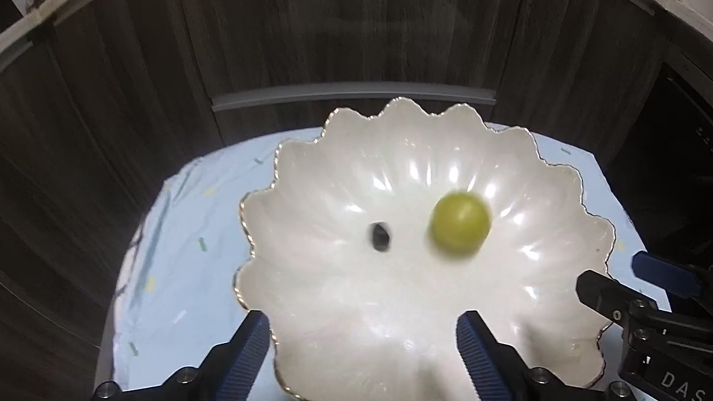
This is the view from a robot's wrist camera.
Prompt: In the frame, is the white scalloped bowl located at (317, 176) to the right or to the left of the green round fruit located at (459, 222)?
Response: left

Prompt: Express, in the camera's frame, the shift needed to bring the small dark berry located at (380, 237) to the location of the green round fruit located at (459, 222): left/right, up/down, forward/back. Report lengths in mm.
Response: 58 right, 11 up, 30 back

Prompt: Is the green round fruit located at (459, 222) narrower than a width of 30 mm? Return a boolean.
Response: False

